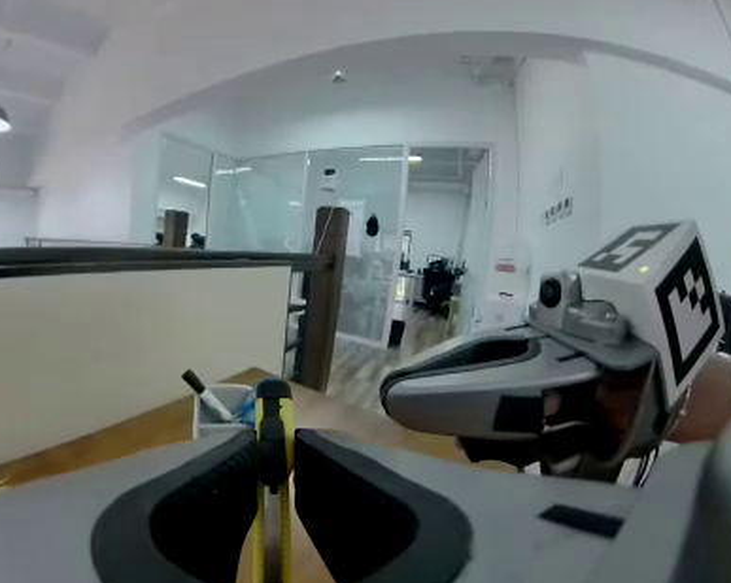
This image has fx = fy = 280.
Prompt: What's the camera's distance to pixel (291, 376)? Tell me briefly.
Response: Roughly 1.37 m from the viewpoint.

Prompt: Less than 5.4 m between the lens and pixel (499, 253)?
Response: yes

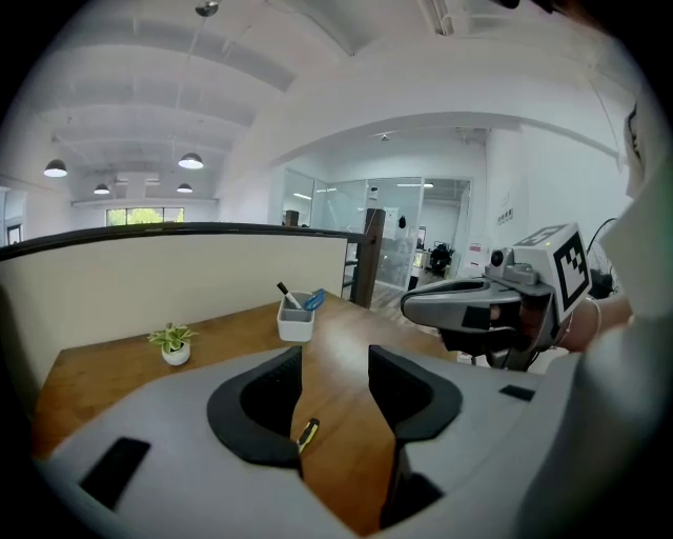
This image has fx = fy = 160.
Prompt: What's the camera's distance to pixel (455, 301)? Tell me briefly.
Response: Roughly 0.11 m from the viewpoint.

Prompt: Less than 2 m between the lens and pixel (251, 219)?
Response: no

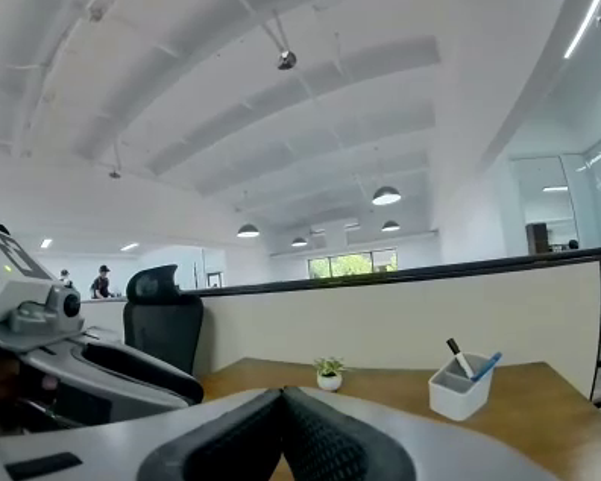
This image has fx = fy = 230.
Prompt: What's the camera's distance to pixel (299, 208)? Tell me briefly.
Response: Roughly 6.24 m from the viewpoint.

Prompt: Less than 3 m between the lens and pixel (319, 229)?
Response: no

